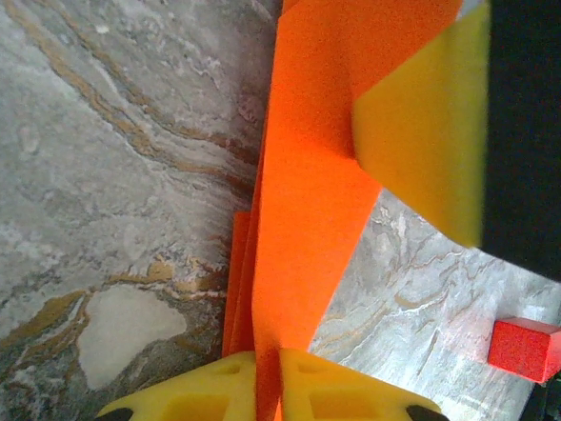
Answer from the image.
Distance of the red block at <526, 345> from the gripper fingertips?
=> 21.1 cm
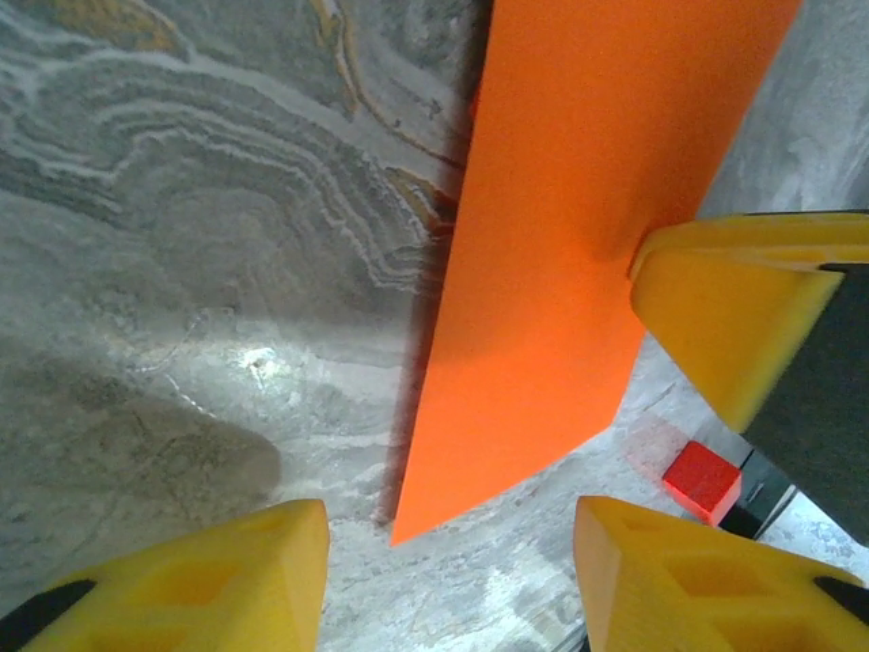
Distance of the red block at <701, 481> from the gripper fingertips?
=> 24.6 cm
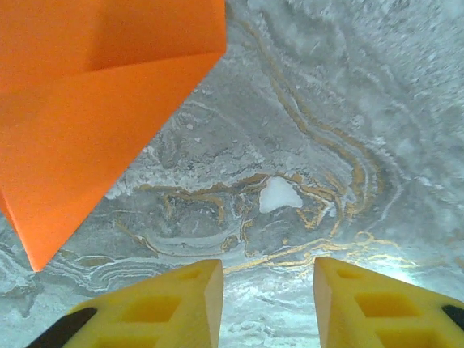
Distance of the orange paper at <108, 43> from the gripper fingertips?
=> 11.5 cm
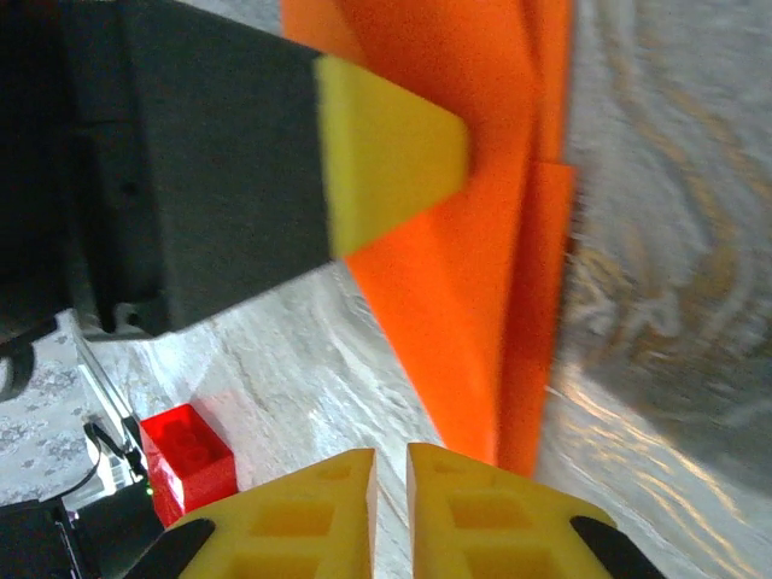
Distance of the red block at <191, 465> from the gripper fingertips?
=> 21.6 cm
